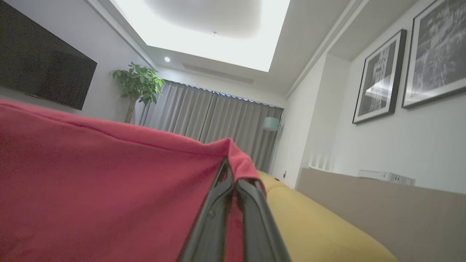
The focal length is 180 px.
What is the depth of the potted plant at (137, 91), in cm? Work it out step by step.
True span: about 76.6 cm
Edge pixels: (120, 96), (162, 85)
Span in pixels = sqrt((162 - 120)^2 + (96 - 85)^2) = 43 px
Depth = focal length * true span / span in pixels = 180 * 76.6 / 43 = 320.7 cm
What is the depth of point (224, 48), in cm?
281.2
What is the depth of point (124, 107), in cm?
330.1
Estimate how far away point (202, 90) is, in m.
3.92
